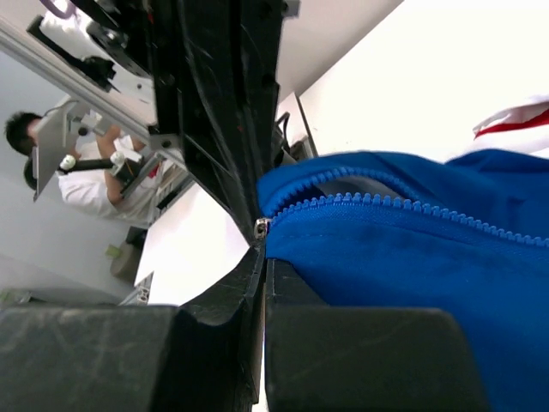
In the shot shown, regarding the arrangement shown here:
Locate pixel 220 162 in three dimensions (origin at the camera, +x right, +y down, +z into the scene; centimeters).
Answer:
(-3.4, -2.3, 18.6)

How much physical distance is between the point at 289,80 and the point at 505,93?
48.1cm

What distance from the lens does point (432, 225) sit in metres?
0.13

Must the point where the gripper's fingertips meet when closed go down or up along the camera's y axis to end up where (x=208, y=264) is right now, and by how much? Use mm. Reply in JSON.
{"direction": "down", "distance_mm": 101}

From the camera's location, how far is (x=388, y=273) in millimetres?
114

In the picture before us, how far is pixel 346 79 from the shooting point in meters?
0.66

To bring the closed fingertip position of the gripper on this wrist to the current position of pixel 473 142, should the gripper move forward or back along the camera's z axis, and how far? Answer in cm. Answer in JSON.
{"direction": "forward", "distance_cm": 20.1}

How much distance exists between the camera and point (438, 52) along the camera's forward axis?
1.641 feet

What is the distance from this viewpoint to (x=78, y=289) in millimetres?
2559

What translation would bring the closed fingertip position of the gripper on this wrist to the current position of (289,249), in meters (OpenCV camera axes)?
(0.008, -0.003, -0.031)

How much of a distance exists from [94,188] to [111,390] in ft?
5.54

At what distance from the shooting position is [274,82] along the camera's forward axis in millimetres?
177

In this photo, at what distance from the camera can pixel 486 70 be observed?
0.42 metres

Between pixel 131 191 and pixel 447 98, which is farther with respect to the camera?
pixel 131 191

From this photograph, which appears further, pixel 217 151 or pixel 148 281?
pixel 148 281

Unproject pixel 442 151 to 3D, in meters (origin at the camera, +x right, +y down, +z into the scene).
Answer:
(0.192, -0.063, 0.403)

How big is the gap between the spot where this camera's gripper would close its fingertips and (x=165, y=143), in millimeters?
110

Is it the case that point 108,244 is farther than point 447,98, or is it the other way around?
point 108,244

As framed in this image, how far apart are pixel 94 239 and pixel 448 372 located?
3.00m

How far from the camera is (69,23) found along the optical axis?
1.238 ft

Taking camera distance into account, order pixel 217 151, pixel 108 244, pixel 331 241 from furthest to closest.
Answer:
pixel 108 244
pixel 217 151
pixel 331 241

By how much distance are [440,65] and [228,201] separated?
0.44 metres

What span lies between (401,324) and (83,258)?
9.784 ft

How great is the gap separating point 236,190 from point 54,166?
89.9cm

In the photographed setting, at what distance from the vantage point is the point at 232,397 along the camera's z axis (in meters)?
0.06

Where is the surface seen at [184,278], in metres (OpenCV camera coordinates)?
(-0.205, 0.157, 0.702)

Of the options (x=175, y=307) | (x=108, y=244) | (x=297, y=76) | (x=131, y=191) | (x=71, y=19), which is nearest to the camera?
(x=175, y=307)
